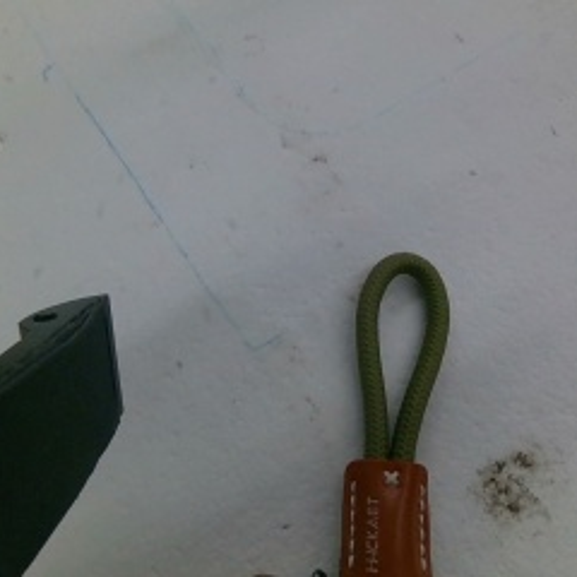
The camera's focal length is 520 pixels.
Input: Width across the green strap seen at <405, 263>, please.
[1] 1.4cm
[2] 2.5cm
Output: 2
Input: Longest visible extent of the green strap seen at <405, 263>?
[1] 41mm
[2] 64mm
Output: 2
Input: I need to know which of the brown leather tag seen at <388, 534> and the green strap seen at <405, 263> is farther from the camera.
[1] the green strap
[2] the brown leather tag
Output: 1
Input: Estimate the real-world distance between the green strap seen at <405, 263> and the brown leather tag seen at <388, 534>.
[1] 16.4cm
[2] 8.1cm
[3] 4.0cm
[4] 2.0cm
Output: 2
